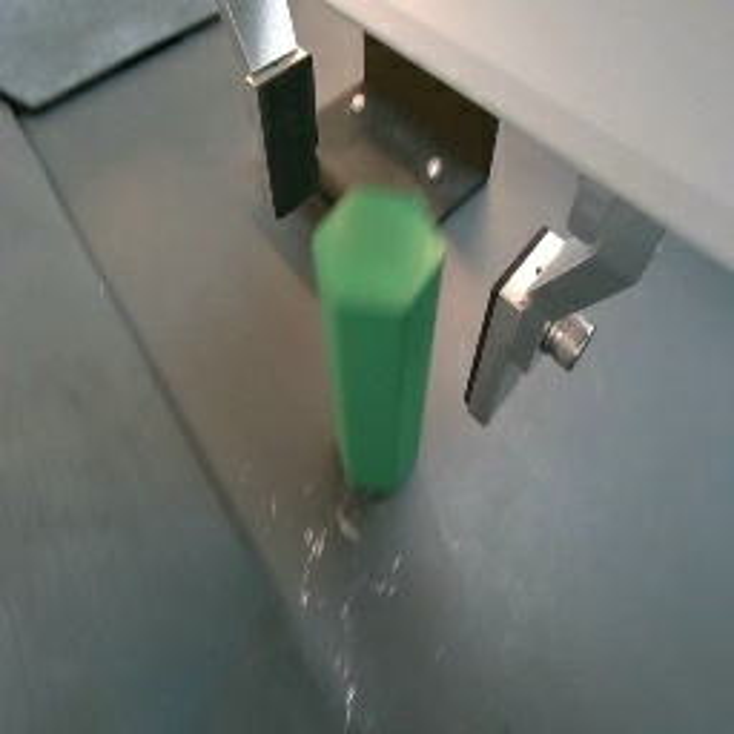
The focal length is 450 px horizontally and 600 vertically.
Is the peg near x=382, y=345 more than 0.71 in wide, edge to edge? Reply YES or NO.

YES.

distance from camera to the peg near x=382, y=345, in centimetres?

13.8

